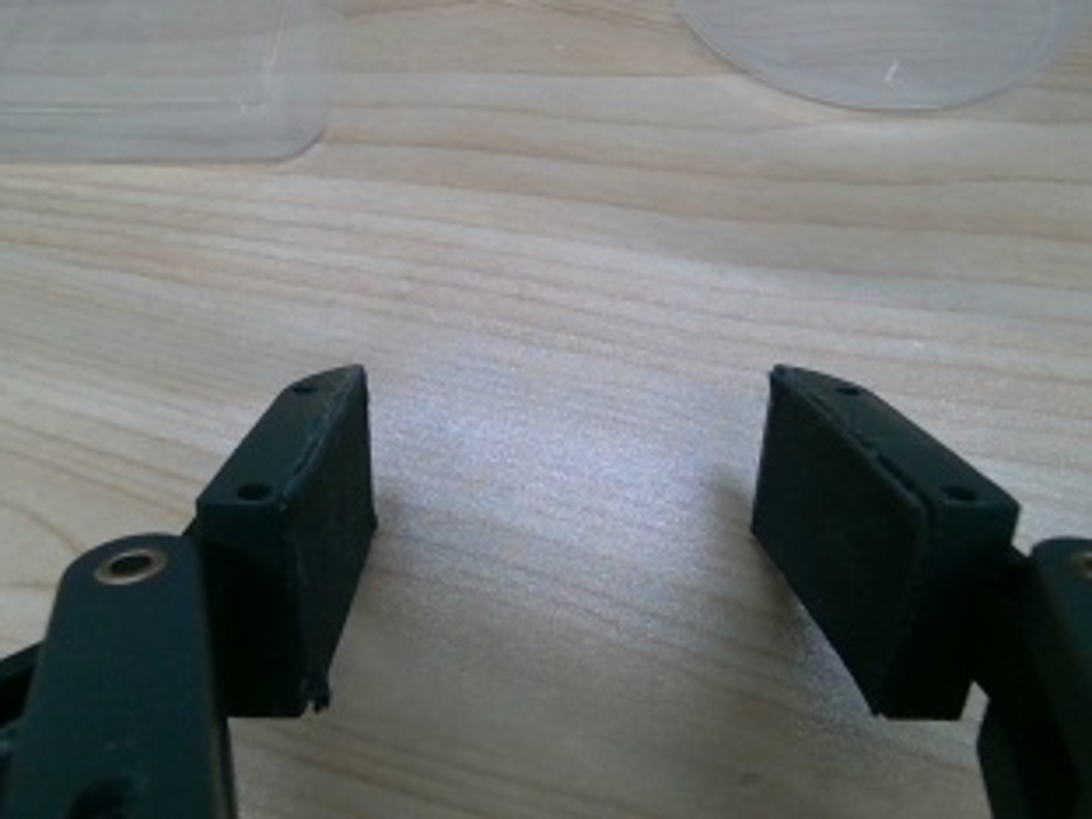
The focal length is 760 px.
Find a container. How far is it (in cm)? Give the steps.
Location: (887, 43)
Endpoints: (708, 43), (1069, 43)
Span in pixels = 1069 - 708 = 361 px
Real span: about 7.5 cm
Depth = focal length * real span / span in pixels = 760 * 7.5 / 361 = 15.8 cm
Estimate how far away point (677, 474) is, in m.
0.111
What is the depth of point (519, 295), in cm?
12.7
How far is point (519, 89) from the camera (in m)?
0.151
